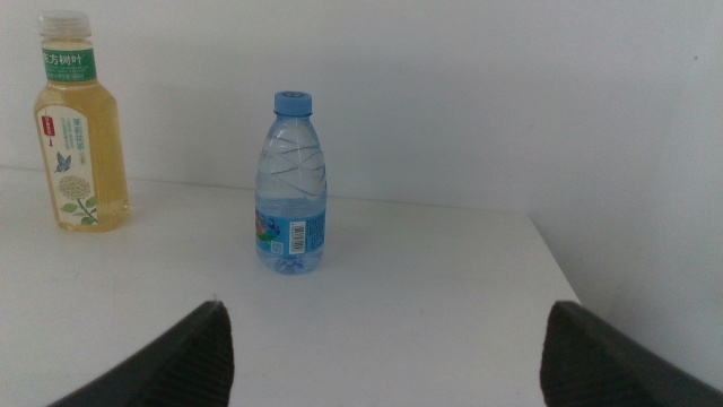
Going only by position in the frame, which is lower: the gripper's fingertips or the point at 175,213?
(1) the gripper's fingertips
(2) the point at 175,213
1
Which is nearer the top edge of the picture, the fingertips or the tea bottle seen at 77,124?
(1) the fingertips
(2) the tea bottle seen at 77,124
2
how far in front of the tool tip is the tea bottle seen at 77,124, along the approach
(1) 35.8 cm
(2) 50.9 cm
1
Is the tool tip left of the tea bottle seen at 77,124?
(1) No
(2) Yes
1
